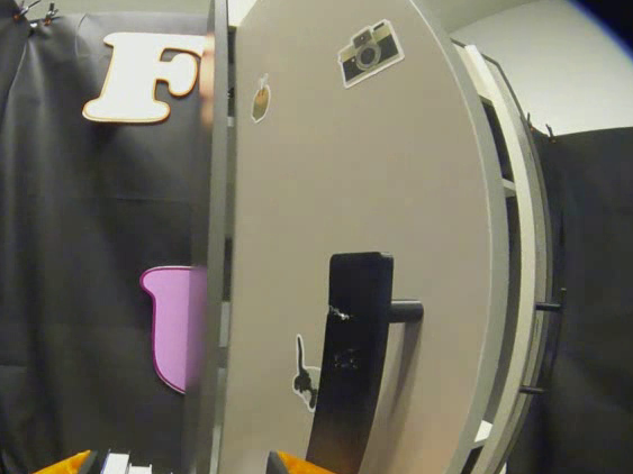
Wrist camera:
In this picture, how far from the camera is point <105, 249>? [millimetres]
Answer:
The depth is 585 millimetres.
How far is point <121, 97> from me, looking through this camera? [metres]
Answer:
Depth: 0.604 metres.
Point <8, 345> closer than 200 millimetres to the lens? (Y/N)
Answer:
N
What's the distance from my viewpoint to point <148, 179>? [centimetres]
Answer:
Estimated at 62.0 centimetres.
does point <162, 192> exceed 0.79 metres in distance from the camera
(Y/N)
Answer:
N
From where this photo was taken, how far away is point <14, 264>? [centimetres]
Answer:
The depth is 46.8 centimetres.
